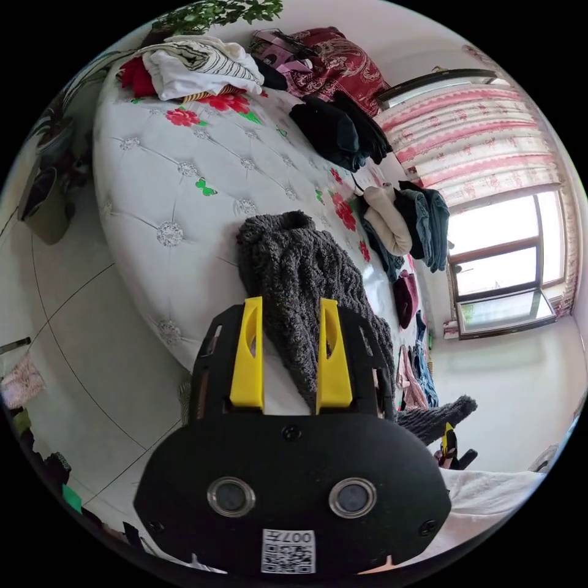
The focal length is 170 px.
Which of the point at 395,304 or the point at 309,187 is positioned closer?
the point at 309,187

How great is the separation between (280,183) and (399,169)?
1724 millimetres

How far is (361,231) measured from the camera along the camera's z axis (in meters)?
0.646

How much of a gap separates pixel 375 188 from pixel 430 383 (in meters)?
1.512

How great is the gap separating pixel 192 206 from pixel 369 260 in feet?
2.088

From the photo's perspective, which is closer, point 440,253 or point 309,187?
point 309,187

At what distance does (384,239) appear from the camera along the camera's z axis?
656 millimetres

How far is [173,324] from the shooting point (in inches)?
7.02

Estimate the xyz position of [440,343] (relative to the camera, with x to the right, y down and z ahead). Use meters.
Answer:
(2.275, 0.715, 2.080)

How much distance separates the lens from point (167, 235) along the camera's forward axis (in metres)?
0.178

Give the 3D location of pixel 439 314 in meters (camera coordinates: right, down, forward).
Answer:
(2.044, 0.228, 1.929)

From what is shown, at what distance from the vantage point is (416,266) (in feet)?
5.726

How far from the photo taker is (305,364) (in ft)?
0.764

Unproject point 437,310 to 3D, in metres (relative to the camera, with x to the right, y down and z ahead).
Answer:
(1.984, 0.165, 1.914)

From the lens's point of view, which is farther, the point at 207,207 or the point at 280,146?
the point at 280,146

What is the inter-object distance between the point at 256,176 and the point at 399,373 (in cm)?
101.1

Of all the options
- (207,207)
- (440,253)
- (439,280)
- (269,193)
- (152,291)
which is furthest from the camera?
(439,280)

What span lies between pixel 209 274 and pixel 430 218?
30.88 inches

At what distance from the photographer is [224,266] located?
0.232 meters

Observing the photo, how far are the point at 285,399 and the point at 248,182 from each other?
1.341 ft

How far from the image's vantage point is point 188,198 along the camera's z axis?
0.202 m

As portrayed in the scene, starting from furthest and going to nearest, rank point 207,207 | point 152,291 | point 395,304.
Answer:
1. point 395,304
2. point 207,207
3. point 152,291

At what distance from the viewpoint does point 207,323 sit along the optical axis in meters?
0.206
